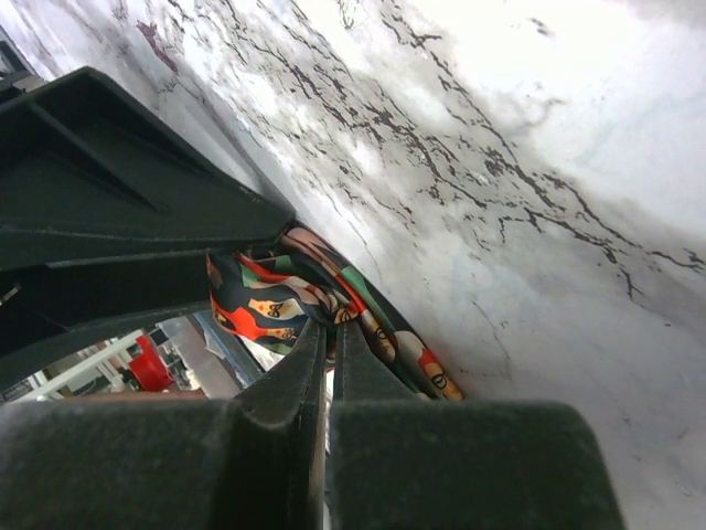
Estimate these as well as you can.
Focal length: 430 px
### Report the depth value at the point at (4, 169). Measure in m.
0.124 meters

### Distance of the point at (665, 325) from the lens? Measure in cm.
6.8 centimeters

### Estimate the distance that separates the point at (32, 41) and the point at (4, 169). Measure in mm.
306 millimeters

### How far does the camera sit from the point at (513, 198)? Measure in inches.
3.0 inches

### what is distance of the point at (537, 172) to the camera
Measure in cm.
7.1 centimeters

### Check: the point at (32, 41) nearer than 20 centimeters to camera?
No

